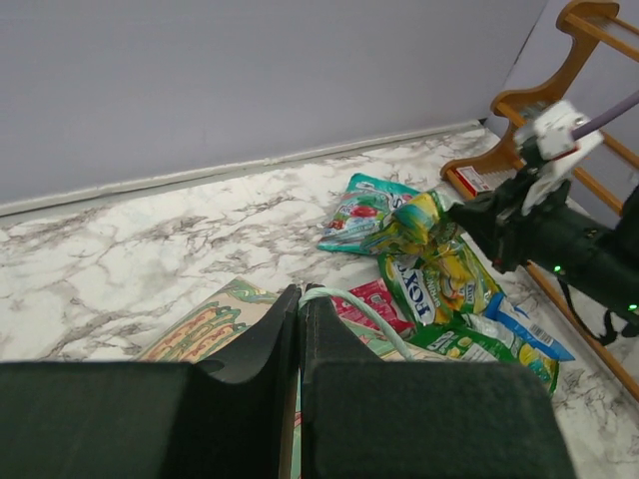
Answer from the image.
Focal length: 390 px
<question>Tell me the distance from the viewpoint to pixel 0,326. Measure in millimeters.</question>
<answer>430 mm</answer>
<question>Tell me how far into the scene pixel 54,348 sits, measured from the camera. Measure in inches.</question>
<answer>16.7 in</answer>
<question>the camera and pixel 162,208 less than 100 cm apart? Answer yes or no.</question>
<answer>yes</answer>
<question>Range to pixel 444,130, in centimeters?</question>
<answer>85.2 cm</answer>
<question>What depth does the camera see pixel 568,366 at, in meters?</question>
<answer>0.512 m</answer>
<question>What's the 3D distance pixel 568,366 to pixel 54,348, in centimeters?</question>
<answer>62.7 cm</answer>
